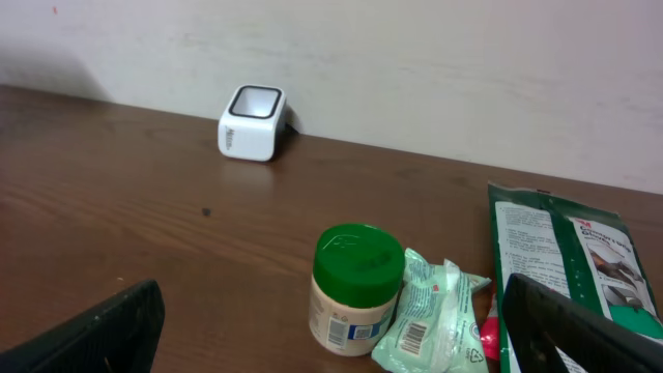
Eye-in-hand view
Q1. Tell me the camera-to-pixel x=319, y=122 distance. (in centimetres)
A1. That's 62.1 cm.

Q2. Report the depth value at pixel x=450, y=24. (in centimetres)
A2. I'd say 49.7 cm.

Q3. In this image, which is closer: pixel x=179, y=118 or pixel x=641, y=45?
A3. Pixel x=641, y=45 sits closer.

